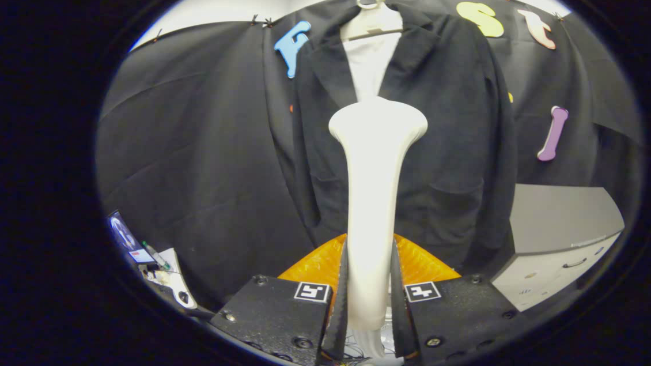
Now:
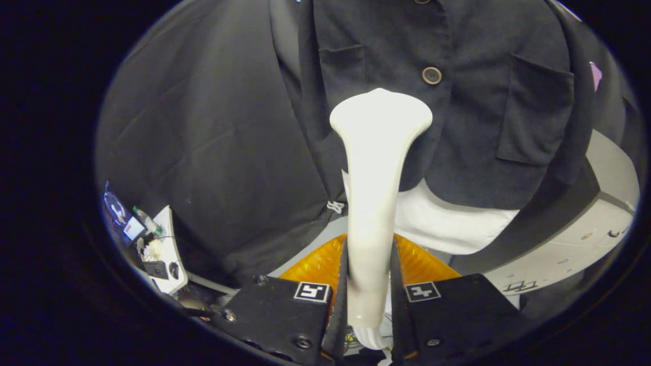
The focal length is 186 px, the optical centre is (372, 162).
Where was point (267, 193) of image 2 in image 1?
[264, 254]
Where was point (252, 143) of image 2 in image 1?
[251, 212]
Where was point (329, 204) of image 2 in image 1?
hidden
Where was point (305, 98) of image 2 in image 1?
[302, 200]
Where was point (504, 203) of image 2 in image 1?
hidden
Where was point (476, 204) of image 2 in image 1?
hidden
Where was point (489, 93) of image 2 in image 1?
[419, 212]
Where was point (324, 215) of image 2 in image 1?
hidden
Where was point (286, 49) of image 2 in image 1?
[280, 130]
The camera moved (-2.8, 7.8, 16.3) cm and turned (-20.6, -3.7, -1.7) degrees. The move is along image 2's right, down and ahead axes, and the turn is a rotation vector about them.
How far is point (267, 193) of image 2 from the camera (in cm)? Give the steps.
Same point in image 1: (264, 254)
Lens distortion: too large to triangulate
Depth by eye ≈ 93.6 cm
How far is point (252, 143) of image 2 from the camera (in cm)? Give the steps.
Same point in image 1: (251, 212)
Lens distortion: too large to triangulate
Depth by eye ≈ 74.5 cm
